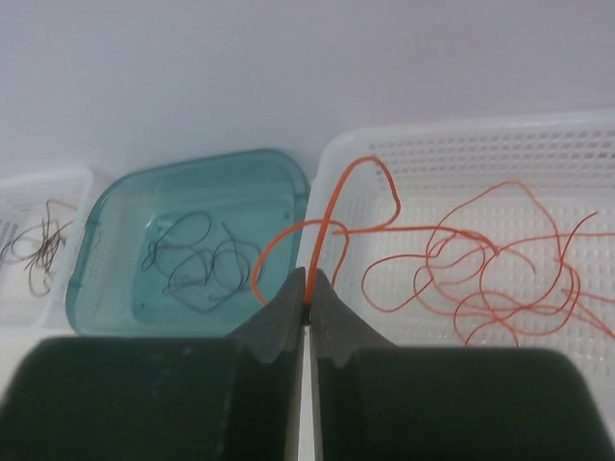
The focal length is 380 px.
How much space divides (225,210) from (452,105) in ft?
1.194

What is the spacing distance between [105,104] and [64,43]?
3.41 inches

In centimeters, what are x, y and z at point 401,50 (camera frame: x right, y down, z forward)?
(7.6, -15.7, 33.4)

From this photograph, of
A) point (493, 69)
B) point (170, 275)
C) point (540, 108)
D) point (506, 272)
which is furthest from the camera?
point (170, 275)

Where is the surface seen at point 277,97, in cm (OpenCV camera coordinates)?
(-3.9, -14.2, 40.8)

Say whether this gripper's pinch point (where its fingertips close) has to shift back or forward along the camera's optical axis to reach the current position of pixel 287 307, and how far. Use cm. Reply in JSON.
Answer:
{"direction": "back", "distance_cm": 4.7}

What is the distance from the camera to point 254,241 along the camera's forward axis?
0.561 meters

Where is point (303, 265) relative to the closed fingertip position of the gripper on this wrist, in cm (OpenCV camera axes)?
(-1.0, 1.9, 25.3)

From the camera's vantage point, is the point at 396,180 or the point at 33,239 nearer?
the point at 396,180

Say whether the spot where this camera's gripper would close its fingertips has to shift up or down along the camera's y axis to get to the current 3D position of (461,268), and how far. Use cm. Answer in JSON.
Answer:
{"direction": "down", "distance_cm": 2.6}

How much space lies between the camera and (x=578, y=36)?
0.996 ft

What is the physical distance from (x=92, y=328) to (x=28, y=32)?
0.355m

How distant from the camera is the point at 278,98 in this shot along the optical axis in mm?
410

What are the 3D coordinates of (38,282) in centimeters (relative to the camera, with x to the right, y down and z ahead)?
(-50.6, 9.7, 69.0)

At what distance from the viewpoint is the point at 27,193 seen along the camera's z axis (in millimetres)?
692

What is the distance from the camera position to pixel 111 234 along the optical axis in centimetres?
60.8

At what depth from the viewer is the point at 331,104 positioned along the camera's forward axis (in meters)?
0.408

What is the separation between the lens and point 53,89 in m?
0.439

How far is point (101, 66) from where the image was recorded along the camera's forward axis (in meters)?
0.396

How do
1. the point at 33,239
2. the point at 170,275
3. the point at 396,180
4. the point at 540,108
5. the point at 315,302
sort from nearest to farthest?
the point at 315,302, the point at 540,108, the point at 396,180, the point at 170,275, the point at 33,239

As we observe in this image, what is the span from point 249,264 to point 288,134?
19.4 centimetres

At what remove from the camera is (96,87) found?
428 mm

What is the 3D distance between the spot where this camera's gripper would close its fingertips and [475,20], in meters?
0.269

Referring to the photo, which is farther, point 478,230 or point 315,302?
point 478,230

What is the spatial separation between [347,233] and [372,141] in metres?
0.110

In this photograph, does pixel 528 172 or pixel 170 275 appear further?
pixel 170 275

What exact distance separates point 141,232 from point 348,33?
48.1cm
